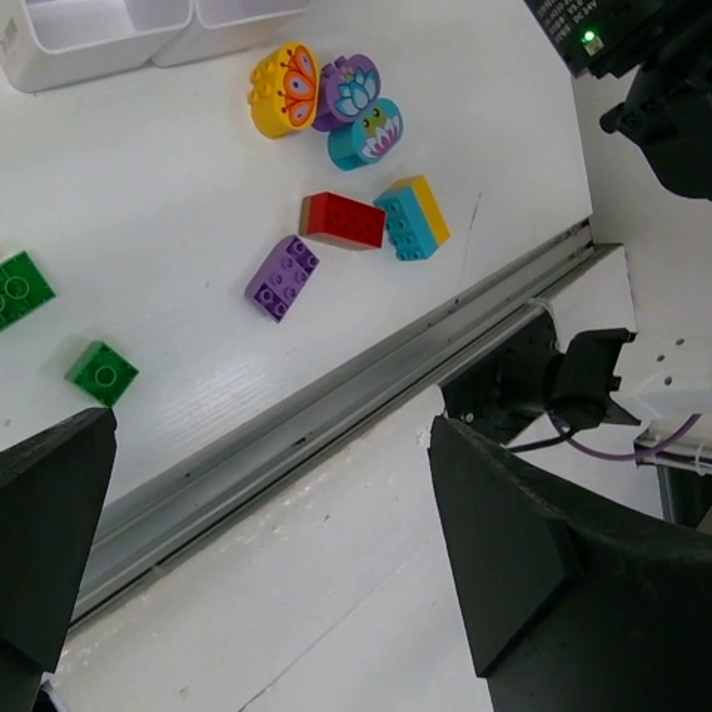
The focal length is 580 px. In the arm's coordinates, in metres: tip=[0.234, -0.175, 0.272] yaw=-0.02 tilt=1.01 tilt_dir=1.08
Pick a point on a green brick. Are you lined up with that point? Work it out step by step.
Green brick: at (6, 292)
Spot straight below the gripper: (37, 378)
Error right in the picture ≈ -0.021 m
Error up in the picture ≈ 0.051 m
Picture right, in the arm's axes = (cos(yaw), sin(yaw)) = (cos(-0.02), sin(-0.02)) = (1.000, -0.020)
Picture up, in the arm's axes = (-sin(yaw), cos(yaw)) = (0.020, 1.000)
Move = error right × picture right + error up × picture up = -0.021 × (1.000, -0.020) + 0.051 × (0.020, 1.000) = (-0.020, 0.051) m
Target = tip + move = (0.234, -0.175) + (-0.020, 0.051) = (0.214, -0.124) m
Distance to move = √((-0.020)² + 0.051²) = 0.055 m
Lined up (within 0.02 m)? 0.055 ≥ 0.02, so no
